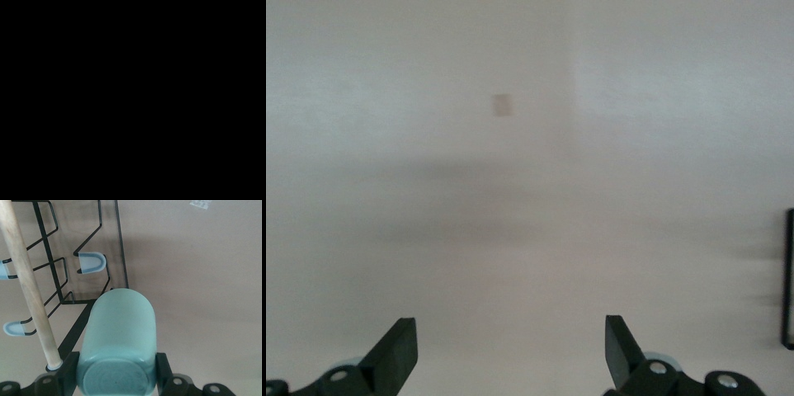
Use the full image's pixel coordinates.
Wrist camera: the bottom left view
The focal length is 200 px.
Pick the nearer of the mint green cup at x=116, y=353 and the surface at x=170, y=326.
Should be the mint green cup at x=116, y=353.
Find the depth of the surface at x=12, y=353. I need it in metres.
Around 0.456 metres.
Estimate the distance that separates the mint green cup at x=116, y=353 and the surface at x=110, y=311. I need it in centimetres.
It's about 4.5 centimetres.
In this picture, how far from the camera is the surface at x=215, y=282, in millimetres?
Around 337 millimetres.
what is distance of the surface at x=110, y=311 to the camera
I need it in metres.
Maybe 0.163 metres.
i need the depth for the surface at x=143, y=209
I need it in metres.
Looks like 0.298 metres.
